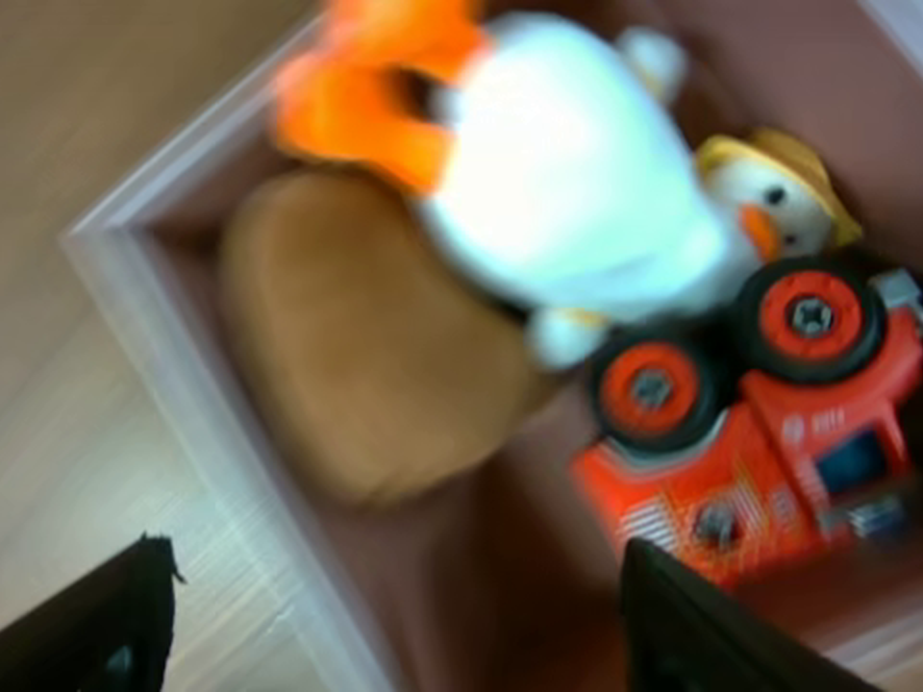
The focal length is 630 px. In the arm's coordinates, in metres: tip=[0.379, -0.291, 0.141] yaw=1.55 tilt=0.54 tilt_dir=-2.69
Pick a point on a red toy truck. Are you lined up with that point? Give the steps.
Red toy truck: pixel (748, 468)
Spot straight below the gripper: (479, 467)
Error right in the image ≈ 0.071 m
Error up in the image ≈ 0.004 m
Image right, in the arm's axes = (cos(yaw), sin(yaw)) = (cos(1.55), sin(1.55)) = (0.021, 1.000)
Image up, in the arm's axes = (-sin(yaw), cos(yaw)) = (-1.000, 0.021)
Move = error right * image right + error up * image up = 0.071 * (0.021, 1.000) + 0.004 * (-1.000, 0.021) = (-0.003, 0.071) m
New position = tip + move = (0.379, -0.291) + (-0.003, 0.071) = (0.376, -0.220) m
Distance to move = sqrt((-0.003)^2 + 0.071^2) = 0.071 m
Lined up (within 0.02 m)? 0.071 >= 0.02, so no
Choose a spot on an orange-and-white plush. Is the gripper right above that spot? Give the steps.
Orange-and-white plush: pixel (547, 170)
Spot straight below the gripper: (479, 467)
Error right in the image ≈ 0.019 m
Error up in the image ≈ 0.080 m
Image right, in the arm's axes = (cos(yaw), sin(yaw)) = (cos(1.55), sin(1.55)) = (0.021, 1.000)
Image up, in the arm's axes = (-sin(yaw), cos(yaw)) = (-1.000, 0.021)
Move = error right * image right + error up * image up = 0.019 * (0.021, 1.000) + 0.080 * (-1.000, 0.021) = (-0.080, 0.021) m
New position = tip + move = (0.379, -0.291) + (-0.080, 0.021) = (0.299, -0.270) m
Distance to move = sqrt((-0.080)^2 + 0.021^2) = 0.083 m
Lined up (within 0.02 m)? 0.083 >= 0.02, so no
